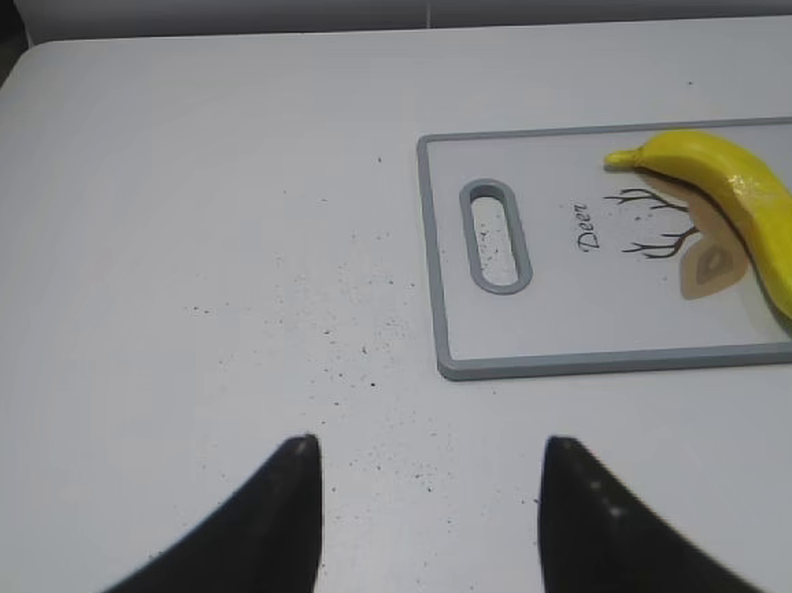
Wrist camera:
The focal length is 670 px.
How far must you still advance to be level with the cutting board located at [596, 270]? No need to be exact.

31 cm

Tell the distance of the fingers tips to the banana located at [724, 170]. No need to be exact.

40 cm

Gripper needs to go left or right to reach the cutting board located at [596, 270]?

right

